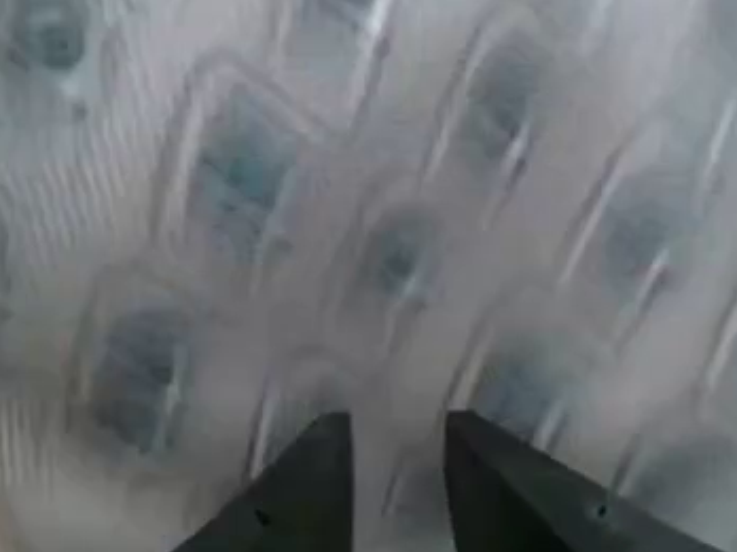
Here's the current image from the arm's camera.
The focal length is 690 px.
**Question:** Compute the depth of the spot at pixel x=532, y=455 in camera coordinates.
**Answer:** About 86 millimetres

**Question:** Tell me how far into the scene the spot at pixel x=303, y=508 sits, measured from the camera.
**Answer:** About 70 millimetres

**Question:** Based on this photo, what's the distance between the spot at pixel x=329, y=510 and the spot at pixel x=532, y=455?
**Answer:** About 28 millimetres

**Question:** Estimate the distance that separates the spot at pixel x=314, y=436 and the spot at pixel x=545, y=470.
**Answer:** About 30 millimetres

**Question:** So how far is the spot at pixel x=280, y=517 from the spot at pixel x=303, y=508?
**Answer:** About 3 millimetres

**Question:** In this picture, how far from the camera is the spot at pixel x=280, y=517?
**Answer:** About 68 millimetres

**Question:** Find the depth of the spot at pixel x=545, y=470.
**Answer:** About 81 millimetres

